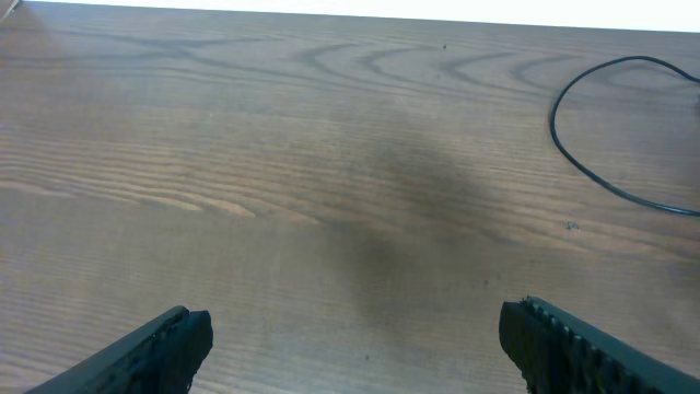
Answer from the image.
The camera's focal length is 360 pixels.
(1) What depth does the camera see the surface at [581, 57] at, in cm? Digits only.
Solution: 48.3
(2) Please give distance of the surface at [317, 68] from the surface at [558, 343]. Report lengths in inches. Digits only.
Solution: 18.8
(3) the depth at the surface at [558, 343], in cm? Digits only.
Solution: 7.4
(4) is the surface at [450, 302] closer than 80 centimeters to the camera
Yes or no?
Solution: yes
